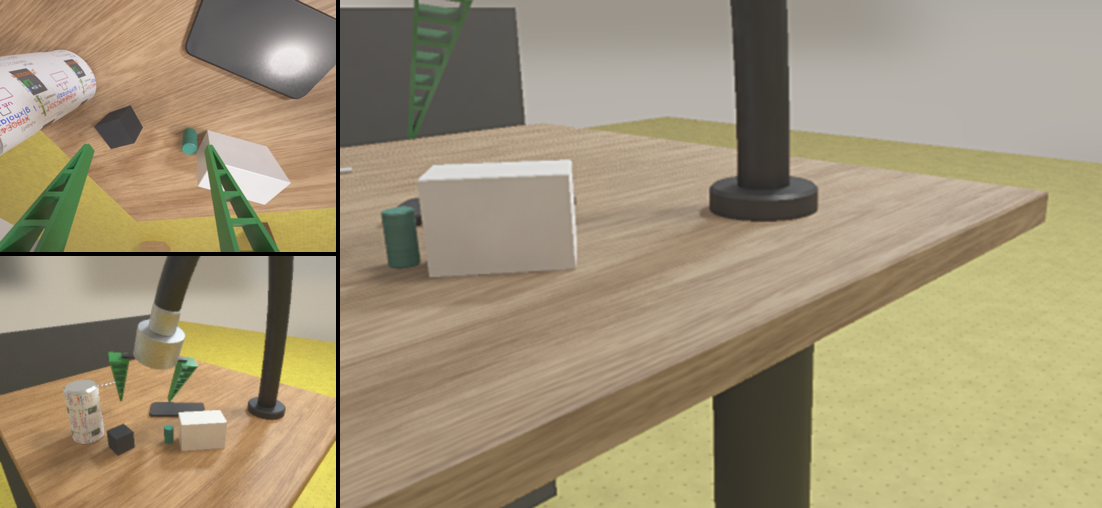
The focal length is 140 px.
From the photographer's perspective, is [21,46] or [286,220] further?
[286,220]

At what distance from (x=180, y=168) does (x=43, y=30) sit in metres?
0.268

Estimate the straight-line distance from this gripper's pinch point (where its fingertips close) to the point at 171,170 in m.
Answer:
0.156

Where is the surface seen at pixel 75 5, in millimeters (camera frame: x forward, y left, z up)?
(147, 96, 125)

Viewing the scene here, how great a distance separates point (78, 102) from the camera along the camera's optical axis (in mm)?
166

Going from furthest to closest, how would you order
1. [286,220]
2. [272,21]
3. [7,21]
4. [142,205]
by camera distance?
[286,220]
[142,205]
[7,21]
[272,21]

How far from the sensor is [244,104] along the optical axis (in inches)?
6.94

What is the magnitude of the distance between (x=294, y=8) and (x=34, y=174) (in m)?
2.436

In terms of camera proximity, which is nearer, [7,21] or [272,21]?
[272,21]

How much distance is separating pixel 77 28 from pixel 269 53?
0.205 m

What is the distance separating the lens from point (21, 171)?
1717 millimetres

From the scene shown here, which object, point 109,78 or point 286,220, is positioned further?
point 286,220

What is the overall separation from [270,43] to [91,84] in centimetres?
19.8

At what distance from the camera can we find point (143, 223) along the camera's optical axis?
198.6 cm

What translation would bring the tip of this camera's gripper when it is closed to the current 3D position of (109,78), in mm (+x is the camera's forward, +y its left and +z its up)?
(62, 59, 81)

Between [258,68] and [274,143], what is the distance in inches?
4.56

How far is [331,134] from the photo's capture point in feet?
0.591

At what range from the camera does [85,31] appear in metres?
0.159

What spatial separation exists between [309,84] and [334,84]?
31 millimetres

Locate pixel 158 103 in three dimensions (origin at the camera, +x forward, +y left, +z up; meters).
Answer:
(0.193, 0.013, 0.031)

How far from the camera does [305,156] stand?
20.4cm

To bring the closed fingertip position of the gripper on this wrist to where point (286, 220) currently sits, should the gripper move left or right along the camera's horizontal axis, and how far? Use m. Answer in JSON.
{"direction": "right", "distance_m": 1.230}

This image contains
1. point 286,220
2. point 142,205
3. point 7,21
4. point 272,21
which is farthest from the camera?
point 286,220

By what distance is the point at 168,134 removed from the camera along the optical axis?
0.718 feet

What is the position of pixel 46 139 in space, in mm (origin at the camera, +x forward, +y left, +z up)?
(1327, 1132, -125)

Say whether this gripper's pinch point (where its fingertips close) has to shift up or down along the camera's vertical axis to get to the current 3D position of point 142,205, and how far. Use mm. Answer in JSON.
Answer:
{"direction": "down", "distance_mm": 177}

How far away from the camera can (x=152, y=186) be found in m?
0.298
